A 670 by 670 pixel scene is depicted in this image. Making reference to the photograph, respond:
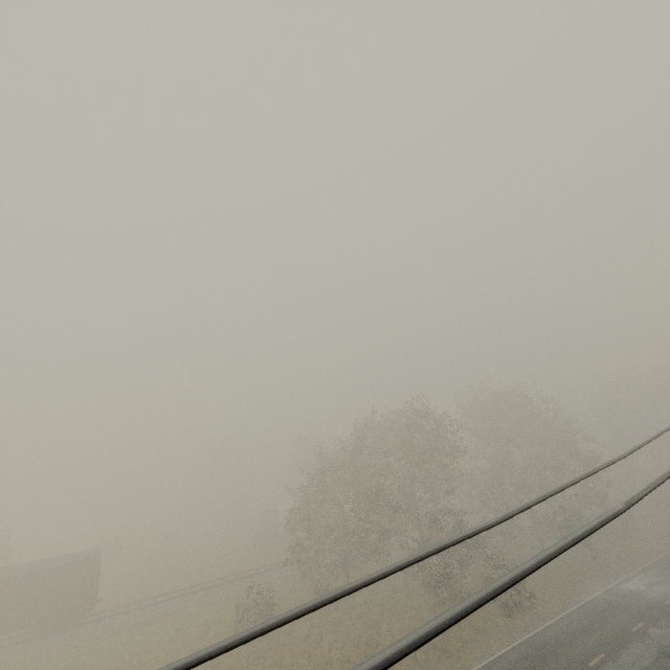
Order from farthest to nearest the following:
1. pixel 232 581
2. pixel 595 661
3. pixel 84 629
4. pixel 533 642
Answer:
pixel 232 581 > pixel 84 629 > pixel 533 642 > pixel 595 661

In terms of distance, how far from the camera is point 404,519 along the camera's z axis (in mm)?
26500

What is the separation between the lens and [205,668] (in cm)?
1983

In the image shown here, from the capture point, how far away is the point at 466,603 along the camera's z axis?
1.91 m

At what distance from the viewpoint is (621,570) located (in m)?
28.5

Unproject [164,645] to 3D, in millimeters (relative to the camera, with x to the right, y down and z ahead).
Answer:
(-11577, 21123, 22797)

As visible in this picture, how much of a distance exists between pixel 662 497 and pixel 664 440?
874cm

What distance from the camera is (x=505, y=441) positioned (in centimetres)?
3334

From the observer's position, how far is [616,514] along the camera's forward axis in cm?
295

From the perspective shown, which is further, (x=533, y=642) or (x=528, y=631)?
(x=528, y=631)

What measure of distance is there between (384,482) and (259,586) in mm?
12130

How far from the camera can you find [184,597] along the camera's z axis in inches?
1167

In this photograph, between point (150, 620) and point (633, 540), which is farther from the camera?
point (633, 540)

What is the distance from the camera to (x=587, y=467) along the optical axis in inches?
1233

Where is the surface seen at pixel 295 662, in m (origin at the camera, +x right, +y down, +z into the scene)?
(-2.36, 19.65, 20.12)

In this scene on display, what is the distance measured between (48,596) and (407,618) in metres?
26.5

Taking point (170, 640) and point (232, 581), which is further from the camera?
point (232, 581)

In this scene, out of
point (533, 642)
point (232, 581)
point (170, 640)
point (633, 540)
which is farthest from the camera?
point (633, 540)

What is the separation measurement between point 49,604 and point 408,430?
30.1 m
